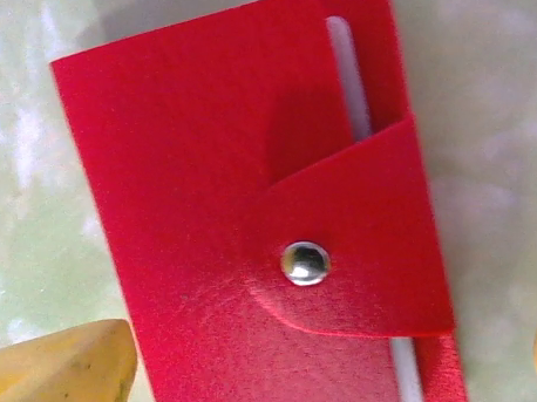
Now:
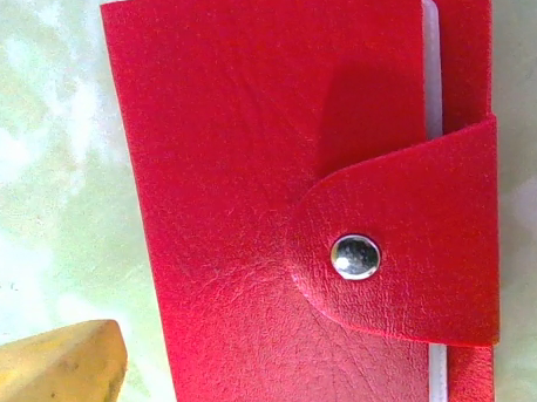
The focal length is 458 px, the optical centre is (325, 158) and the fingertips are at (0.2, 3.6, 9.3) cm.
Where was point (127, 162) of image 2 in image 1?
[71, 187]
